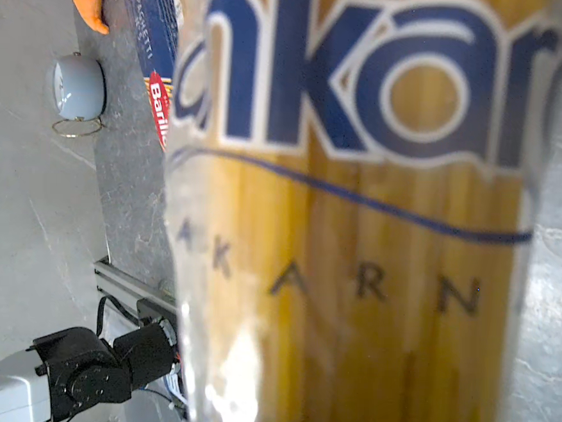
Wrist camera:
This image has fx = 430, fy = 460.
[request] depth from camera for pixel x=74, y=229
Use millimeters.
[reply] about 814 millimeters
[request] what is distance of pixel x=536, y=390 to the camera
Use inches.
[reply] about 8.8 inches
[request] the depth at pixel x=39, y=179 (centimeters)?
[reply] about 77.6 centimeters
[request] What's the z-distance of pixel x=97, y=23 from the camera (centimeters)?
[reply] about 59.3 centimeters
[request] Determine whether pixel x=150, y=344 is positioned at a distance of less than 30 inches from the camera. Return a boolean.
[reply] true
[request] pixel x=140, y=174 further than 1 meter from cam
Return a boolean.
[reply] false
